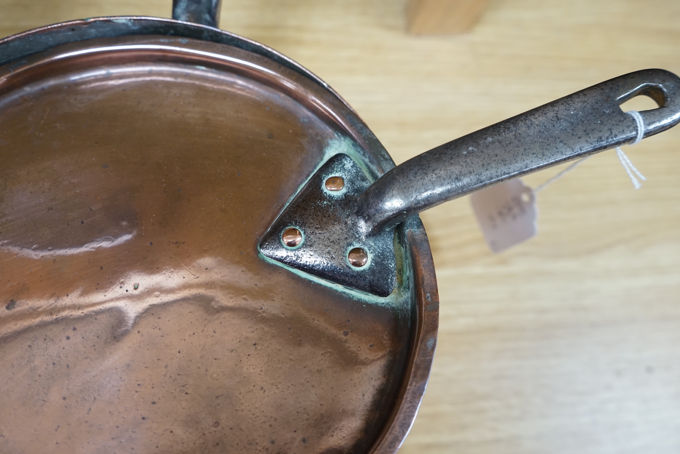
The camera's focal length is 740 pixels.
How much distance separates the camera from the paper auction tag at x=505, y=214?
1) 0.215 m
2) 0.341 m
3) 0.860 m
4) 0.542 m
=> 4
